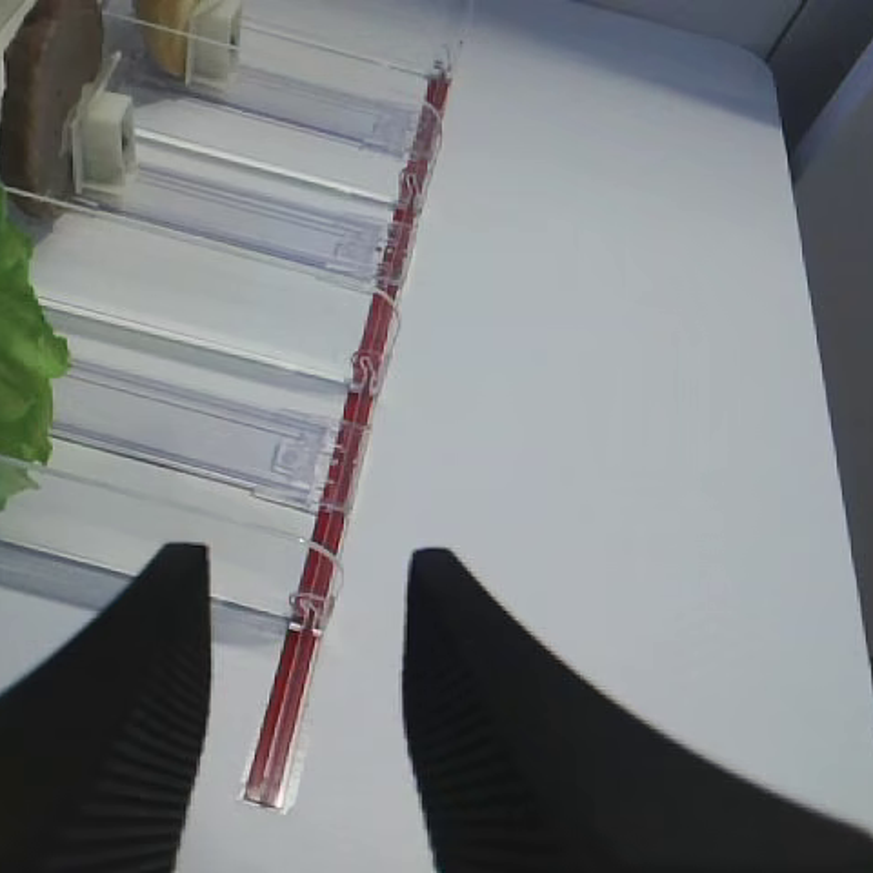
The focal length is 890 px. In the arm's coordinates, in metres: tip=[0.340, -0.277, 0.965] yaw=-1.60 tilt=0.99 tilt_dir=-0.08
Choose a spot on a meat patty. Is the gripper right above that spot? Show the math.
Meat patty: pixel (46, 100)
Where the gripper would land: (266, 824)
Error right in the image ≈ -0.093 m
Error up in the image ≈ 0.231 m
Image right, in the arm's axes = (cos(yaw), sin(yaw)) = (cos(-1.60), sin(-1.60)) = (-0.029, -1.000)
Image up, in the arm's axes = (-sin(yaw), cos(yaw)) = (1.000, -0.029)
Move = error right × image right + error up × image up = -0.093 × (-0.029, -1.000) + 0.231 × (1.000, -0.029) = (0.234, 0.086) m
New position = tip + move = (0.340, -0.277) + (0.234, 0.086) = (0.574, -0.191) m
Distance to move = √(0.234² + 0.086²) = 0.249 m
Lined up (within 0.02 m)? 0.249 ≥ 0.02, so no
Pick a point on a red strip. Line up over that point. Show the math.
Red strip: pixel (361, 402)
Where the gripper would land: (266, 824)
Error right in the image ≈ 0.032 m
Error up in the image ≈ 0.157 m
Image right, in the arm's axes = (cos(yaw), sin(yaw)) = (cos(-1.60), sin(-1.60)) = (-0.029, -1.000)
Image up, in the arm's axes = (-sin(yaw), cos(yaw)) = (1.000, -0.029)
Move = error right × image right + error up × image up = 0.032 × (-0.029, -1.000) + 0.157 × (1.000, -0.029) = (0.156, -0.037) m
New position = tip + move = (0.340, -0.277) + (0.156, -0.037) = (0.496, -0.314) m
Distance to move = √(0.156² + (-0.037)²) = 0.160 m
Lined up to begin with (within 0.02 m)? 0.160 ≥ 0.02, so no
